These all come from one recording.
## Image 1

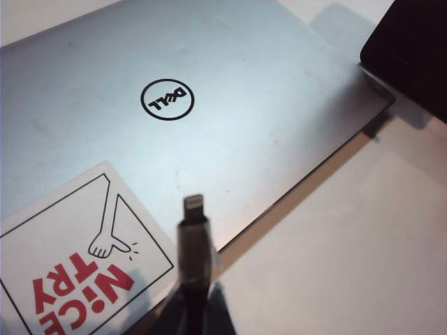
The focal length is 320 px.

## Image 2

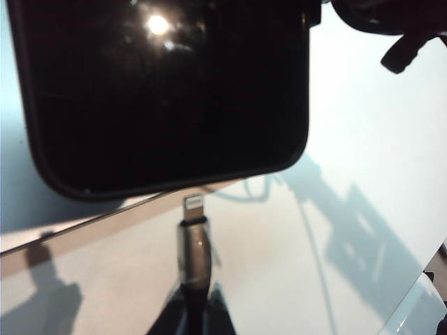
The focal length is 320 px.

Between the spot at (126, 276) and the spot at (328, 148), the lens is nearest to the spot at (126, 276).
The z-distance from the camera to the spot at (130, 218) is 8.0 inches.
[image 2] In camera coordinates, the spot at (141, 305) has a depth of 7.4 inches.
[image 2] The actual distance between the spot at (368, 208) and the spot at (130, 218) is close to 10.7 inches.
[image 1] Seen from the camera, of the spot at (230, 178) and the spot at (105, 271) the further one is the spot at (230, 178).
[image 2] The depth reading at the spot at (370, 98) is 17.9 inches.
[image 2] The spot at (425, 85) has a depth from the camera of 23.7 inches.
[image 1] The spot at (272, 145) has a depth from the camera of 9.3 inches.
